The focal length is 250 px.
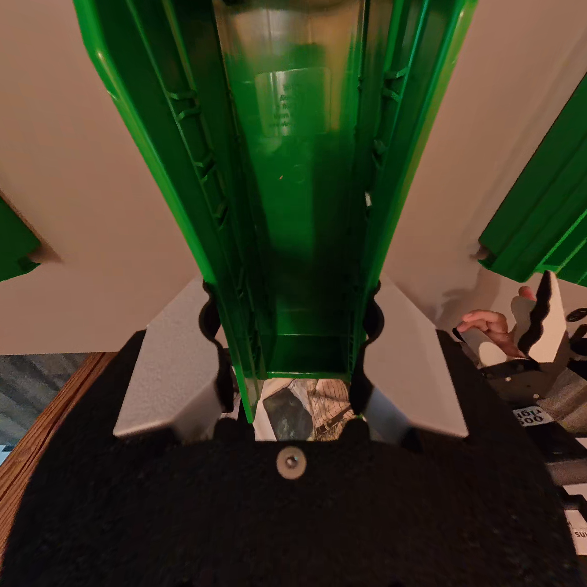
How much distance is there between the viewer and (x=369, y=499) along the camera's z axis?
1.77 inches

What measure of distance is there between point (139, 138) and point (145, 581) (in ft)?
0.349

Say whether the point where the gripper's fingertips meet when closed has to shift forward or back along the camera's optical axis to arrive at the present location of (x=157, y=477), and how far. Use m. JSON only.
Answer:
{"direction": "back", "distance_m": 0.105}

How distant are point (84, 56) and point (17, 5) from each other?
0.168ft

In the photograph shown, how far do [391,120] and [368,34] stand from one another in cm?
6.2

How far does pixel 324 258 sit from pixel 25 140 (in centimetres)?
35.4

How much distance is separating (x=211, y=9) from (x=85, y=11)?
0.293 feet

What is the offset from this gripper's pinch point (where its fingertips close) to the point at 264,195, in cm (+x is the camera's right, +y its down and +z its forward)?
(-2.1, -5.6, 2.6)

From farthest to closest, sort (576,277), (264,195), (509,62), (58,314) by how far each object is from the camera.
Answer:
(58,314) → (576,277) → (509,62) → (264,195)

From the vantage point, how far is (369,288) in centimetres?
12.0

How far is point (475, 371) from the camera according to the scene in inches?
2.89

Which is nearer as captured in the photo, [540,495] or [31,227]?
[540,495]

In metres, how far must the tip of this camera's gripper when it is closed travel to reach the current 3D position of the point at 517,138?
0.319

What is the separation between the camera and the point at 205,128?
116mm

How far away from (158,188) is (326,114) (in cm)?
24.5

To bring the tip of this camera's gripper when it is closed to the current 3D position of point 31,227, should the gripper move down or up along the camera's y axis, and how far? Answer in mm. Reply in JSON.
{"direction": "up", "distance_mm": 75}

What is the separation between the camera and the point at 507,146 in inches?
10.98

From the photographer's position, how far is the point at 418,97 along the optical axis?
2.94 inches

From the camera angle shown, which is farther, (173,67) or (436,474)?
(173,67)

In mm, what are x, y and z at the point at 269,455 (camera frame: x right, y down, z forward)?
(-5, 33, 51)

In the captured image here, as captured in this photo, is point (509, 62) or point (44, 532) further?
point (509, 62)

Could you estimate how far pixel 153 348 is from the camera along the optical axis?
0.265 feet

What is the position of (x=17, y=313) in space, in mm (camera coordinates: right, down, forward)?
(-477, 35, 426)

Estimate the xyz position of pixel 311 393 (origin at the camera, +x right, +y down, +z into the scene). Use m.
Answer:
(0.043, 0.241, 0.595)

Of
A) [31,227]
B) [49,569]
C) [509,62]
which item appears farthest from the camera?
[31,227]

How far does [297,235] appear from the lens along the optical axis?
0.197 metres

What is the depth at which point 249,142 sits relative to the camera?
15.7 cm
